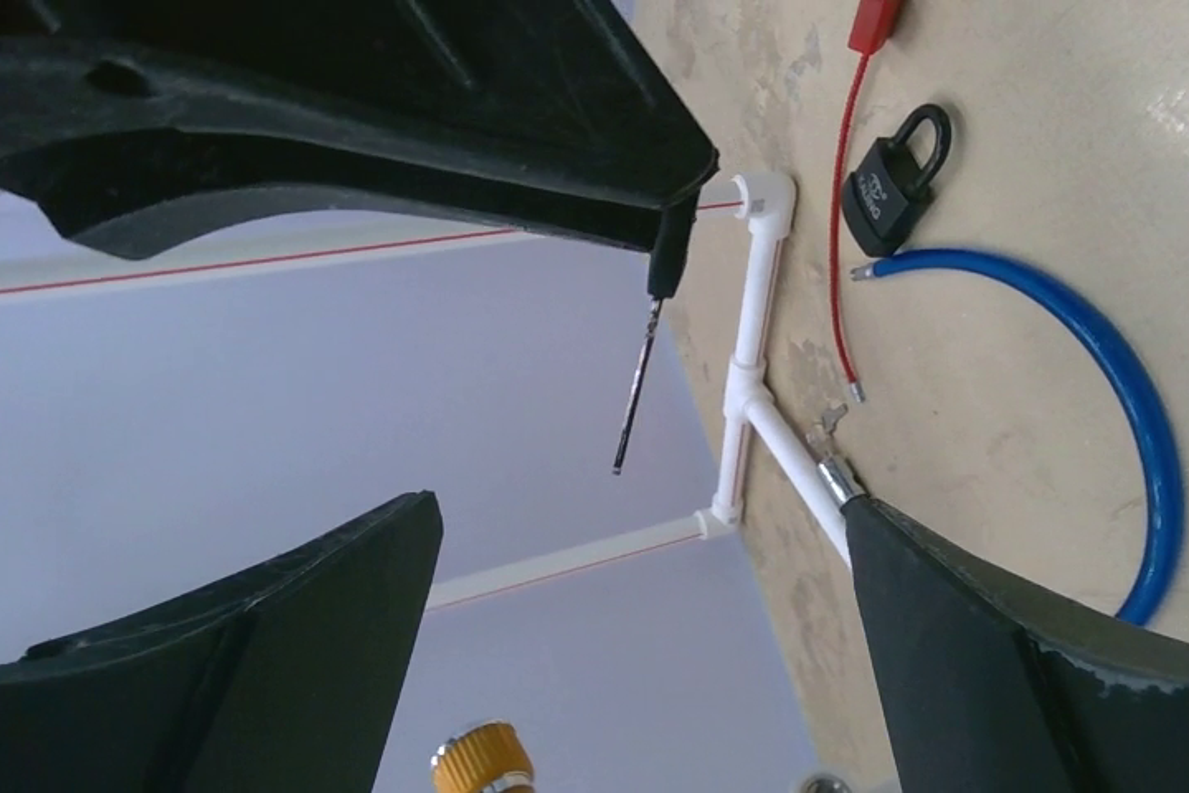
Is the black padlock more than 7 cm in width?
(A) No
(B) Yes
(A)
What is the longest dimension of the black padlock?
(A) 18.1 cm
(B) 8.8 cm
(B)
depth of the black padlock
(A) 83.5 cm
(B) 169.1 cm
(C) 41.2 cm
(D) 342.5 cm
(C)
